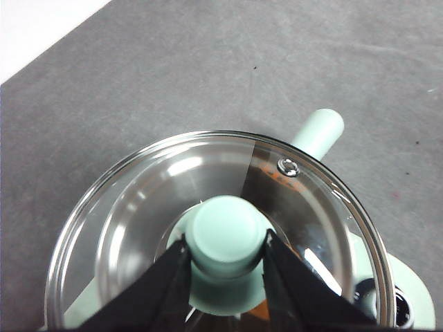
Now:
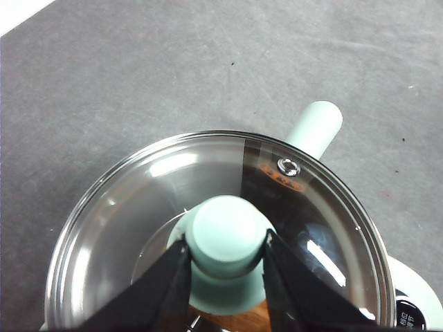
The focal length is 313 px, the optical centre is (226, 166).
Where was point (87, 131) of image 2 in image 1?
[124, 129]
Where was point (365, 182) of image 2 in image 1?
[375, 183]
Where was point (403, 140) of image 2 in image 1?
[417, 143]
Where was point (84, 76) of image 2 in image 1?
[123, 80]
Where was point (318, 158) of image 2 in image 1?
[320, 159]
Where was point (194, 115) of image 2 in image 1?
[217, 116]
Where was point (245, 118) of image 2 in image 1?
[263, 119]
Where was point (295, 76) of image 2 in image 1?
[314, 79]
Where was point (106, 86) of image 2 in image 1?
[141, 88]
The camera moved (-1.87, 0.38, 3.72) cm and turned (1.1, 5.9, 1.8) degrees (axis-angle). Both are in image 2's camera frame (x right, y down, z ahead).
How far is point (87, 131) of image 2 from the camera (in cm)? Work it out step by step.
Match in image 1: (124, 129)
Lens distortion: small
With the camera's turn undone = (124, 129) rotated by (-1.1, -5.9, -1.8) degrees = (86, 138)
Disparity in y = 138 - 131 = 7 px, too small to triangulate
Estimated depth: about 35.7 cm
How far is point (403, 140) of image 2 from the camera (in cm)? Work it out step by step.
Match in image 1: (417, 143)
Lens distortion: small
With the camera's turn undone = (417, 143) rotated by (-1.1, -5.9, -1.8) degrees = (374, 145)
Disparity in x = 374 - 403 = -29 px
Pixels from centre = 374 - 226 = 148 px
Depth = (focal length * move right - pixels from centre * move ahead) / disparity = (313 * (-1.87) - 148 * 3.72) / (-29) = (-585.31 - 550.56) / (-29) = -1135.87 / (-29) = 39.2 cm
